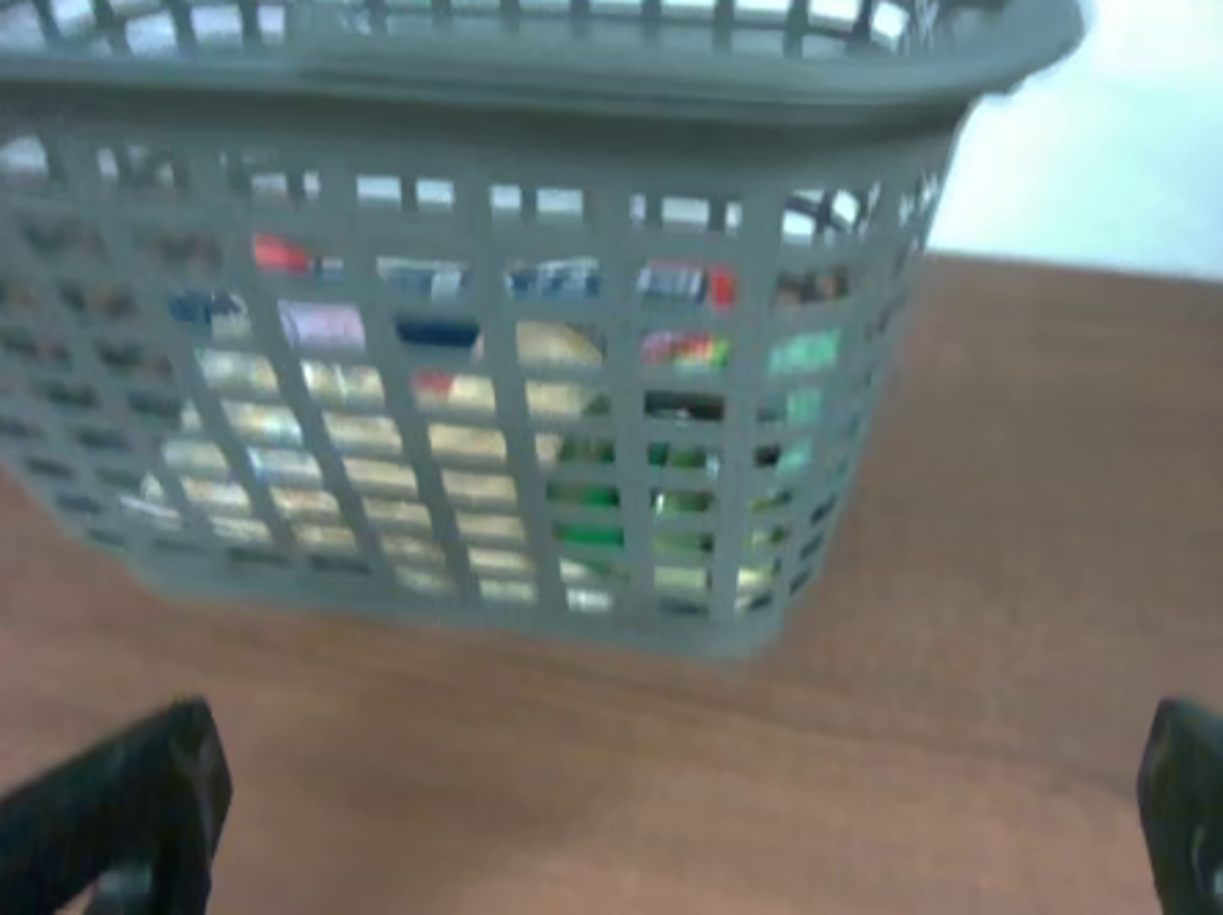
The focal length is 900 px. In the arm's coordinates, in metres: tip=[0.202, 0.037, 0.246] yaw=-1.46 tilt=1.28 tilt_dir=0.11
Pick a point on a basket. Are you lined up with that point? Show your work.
Basket: pixel (375, 232)
Where the gripper would land if lowered straight down: below the picture
Offset right in the picture: about -0.083 m
Offset up in the picture: about 0.159 m
Picture right, in the arm's axes = (cos(yaw), sin(yaw)) = (cos(-1.46), sin(-1.46)) = (0.111, -0.994)
Picture up, in the arm's axes = (-sin(yaw), cos(yaw)) = (0.994, 0.111)
Move = offset right * picture right + offset up * picture up = -0.083 * (0.111, -0.994) + 0.159 * (0.994, 0.111) = (0.149, 0.100) m
Goal = tip + move = (0.202, 0.037) + (0.149, 0.100) = (0.351, 0.137) m
Length of the move = sqrt(0.149^2 + 0.100^2) = 0.179 m
Lined up (within 0.02 m)? 0.179 >= 0.02, so no
